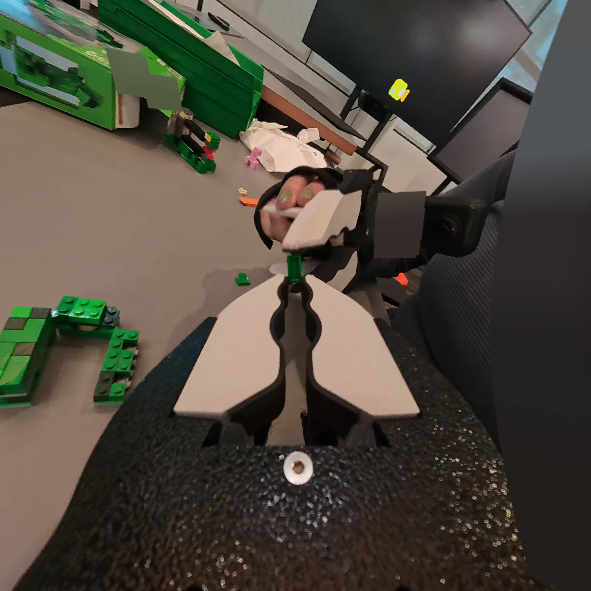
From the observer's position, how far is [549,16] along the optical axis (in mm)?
2932

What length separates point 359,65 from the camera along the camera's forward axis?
220.9 centimetres

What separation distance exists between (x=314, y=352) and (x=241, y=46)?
1581 millimetres

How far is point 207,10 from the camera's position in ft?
9.574

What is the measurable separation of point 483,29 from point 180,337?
3.370 meters

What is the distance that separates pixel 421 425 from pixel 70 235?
30.3 centimetres

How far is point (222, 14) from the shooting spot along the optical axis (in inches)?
116.37

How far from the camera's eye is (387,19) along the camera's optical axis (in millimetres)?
2018

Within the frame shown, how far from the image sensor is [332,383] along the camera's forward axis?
7.1 cm

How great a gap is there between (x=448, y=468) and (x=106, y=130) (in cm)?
51.1

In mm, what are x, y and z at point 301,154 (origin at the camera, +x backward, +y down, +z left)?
(-595, -337, -15)

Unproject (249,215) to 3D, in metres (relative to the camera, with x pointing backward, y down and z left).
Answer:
(-0.399, -0.129, 0.074)

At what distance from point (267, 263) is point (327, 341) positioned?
270 mm

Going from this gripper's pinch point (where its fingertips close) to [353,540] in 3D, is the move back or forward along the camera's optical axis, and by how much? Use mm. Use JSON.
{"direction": "back", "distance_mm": 103}

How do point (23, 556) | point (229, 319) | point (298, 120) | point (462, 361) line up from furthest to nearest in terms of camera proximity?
1. point (298, 120)
2. point (462, 361)
3. point (23, 556)
4. point (229, 319)

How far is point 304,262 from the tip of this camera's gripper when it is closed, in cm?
7.1

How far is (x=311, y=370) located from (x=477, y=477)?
0.043m

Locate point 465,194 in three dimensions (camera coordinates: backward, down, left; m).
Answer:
(-0.342, -0.139, -0.234)

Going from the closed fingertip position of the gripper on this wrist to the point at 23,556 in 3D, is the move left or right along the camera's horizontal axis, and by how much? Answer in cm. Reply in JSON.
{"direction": "left", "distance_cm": 12.6}

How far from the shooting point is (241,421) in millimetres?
66

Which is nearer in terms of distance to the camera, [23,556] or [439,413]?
[439,413]

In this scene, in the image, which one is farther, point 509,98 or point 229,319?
point 509,98

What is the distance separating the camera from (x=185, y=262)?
10.80 inches

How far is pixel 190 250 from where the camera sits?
0.950 feet

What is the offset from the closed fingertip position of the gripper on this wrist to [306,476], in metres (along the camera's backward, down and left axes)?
(0.094, 0.046, -0.002)

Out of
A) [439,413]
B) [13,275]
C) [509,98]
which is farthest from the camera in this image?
[509,98]

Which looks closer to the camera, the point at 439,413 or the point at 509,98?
the point at 439,413
